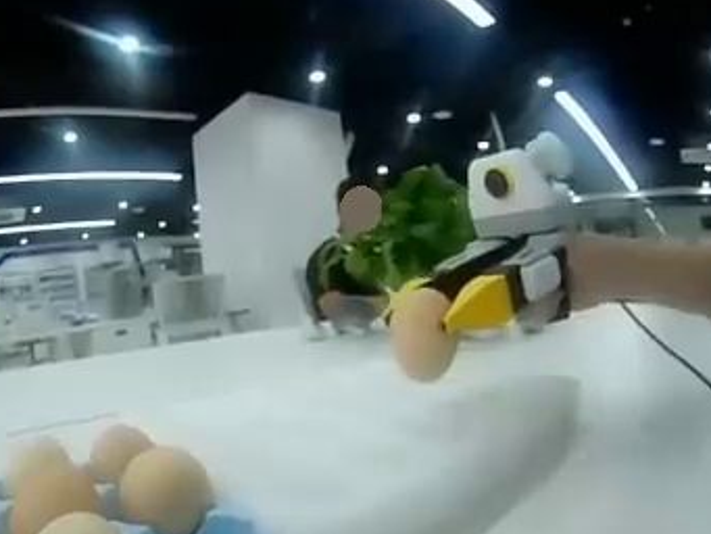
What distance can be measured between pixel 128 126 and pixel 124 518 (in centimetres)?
460.0

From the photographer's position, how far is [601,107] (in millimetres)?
4175

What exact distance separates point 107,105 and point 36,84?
734 mm

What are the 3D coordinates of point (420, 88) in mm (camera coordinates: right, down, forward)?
(689, -1742, 4067)

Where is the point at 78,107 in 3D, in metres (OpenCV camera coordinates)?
(-2.361, -1.576, 3.254)

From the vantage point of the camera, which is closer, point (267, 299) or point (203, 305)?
point (203, 305)

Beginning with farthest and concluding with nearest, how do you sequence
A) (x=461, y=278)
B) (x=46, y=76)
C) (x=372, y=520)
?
(x=46, y=76)
(x=461, y=278)
(x=372, y=520)

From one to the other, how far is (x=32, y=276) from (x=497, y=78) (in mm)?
5901

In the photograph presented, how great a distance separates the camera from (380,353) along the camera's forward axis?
72.4cm

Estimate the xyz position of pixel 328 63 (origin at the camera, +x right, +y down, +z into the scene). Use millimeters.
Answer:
(-151, -1779, 3581)

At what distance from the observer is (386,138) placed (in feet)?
16.00

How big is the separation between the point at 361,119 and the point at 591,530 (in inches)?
183.33

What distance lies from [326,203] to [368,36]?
1.50m

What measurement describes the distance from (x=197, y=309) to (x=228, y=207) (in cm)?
110.1

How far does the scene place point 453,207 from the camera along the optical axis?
812mm

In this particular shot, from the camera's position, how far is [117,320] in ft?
9.04

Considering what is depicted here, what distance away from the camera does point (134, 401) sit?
0.45 m

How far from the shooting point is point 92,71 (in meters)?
2.92

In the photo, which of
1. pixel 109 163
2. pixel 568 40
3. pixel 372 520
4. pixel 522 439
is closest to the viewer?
pixel 372 520

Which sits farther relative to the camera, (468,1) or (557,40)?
(557,40)

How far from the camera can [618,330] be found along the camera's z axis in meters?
0.80

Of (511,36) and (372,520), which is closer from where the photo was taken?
(372,520)

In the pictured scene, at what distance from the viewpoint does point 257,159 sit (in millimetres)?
3415
